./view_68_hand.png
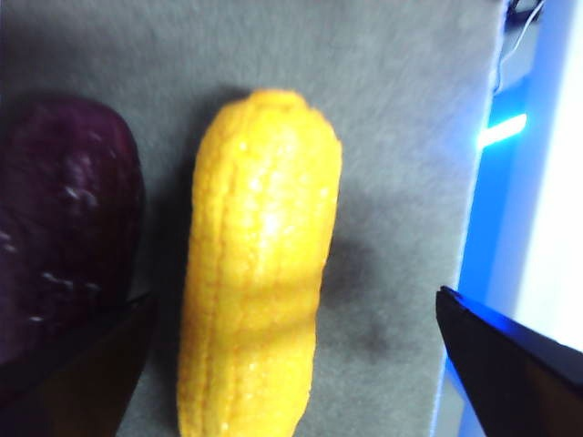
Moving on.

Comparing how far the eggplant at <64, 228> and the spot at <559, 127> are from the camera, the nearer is the eggplant at <64, 228>.
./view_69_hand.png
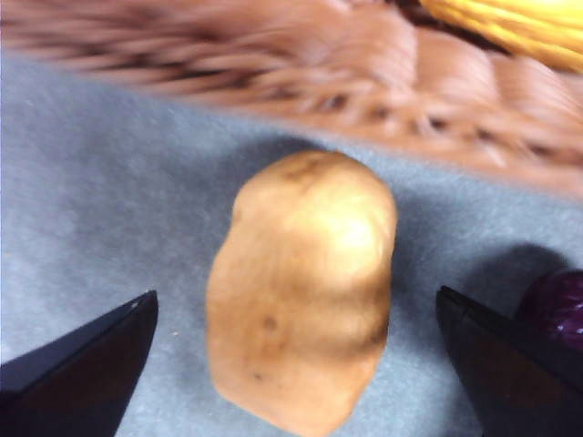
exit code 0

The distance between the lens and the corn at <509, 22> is 0.14 m.
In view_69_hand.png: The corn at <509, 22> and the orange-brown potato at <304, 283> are 0.12 m apart.
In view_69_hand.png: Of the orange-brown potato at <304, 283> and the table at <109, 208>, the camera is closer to the orange-brown potato.
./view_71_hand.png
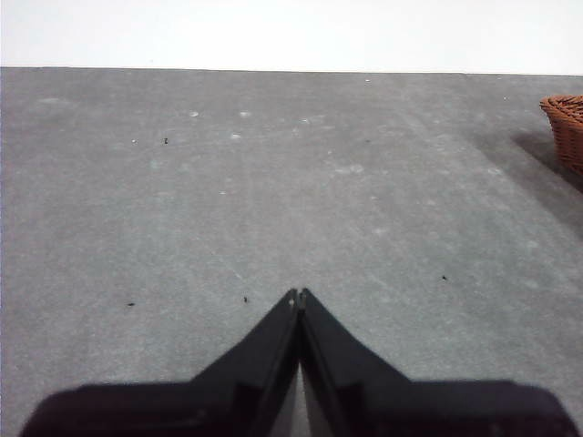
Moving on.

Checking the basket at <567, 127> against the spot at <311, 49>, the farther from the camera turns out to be the spot at <311, 49>.
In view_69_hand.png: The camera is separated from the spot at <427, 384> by 0.16 m.
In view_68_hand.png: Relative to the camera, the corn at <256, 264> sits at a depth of 0.11 m.
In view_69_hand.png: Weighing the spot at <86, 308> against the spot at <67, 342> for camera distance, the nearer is the spot at <67, 342>.
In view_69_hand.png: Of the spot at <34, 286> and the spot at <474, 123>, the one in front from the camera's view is the spot at <474, 123>.
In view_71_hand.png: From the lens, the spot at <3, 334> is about 0.24 m away.
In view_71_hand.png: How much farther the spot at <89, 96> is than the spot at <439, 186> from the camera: 0.14 m.
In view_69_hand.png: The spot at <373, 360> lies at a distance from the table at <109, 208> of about 0.13 m.
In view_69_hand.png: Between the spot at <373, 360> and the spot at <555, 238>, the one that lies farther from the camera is the spot at <555, 238>.
